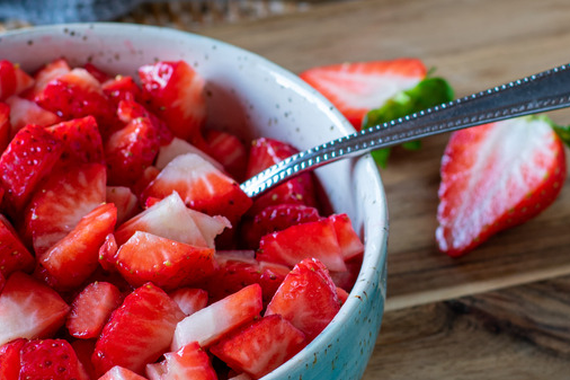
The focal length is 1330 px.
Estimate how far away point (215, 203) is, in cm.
28.0
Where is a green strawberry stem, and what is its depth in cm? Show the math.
Pixel: (407, 107)
Endpoints: (372, 151), (444, 79)
Apparent size = √((444 − 372)² + (151 − 79)²) = 102 px
Real size ≈ 2.6 cm
Depth = focal length × real size / apparent size = 1330 × 2.6 / 102 = 33.9 cm
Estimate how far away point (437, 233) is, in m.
0.320
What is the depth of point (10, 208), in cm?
27.9
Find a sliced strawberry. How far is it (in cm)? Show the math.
Pixel: (497, 180)
Endpoints: (436, 238), (551, 127)
Apparent size = √((551 − 436)² + (238 − 127)²) = 160 px
Real size ≈ 3.9 cm
Depth = focal length × real size / apparent size = 1330 × 3.9 / 160 = 32.4 cm
